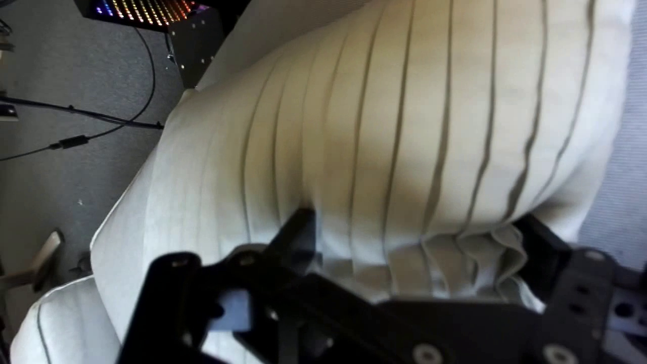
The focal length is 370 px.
Pixel <294, 259> has a depth from the camera of 111mm.
Of pixel <421, 303> and pixel <320, 180>, the one nearer the lens is pixel <421, 303>.
Pixel <294, 259> and pixel <421, 303> are 39mm apart.
Seen from the camera, pixel <516, 200> lies at a depth of 127mm.
Pixel <516, 200> and pixel <513, 45> are 52mm apart.
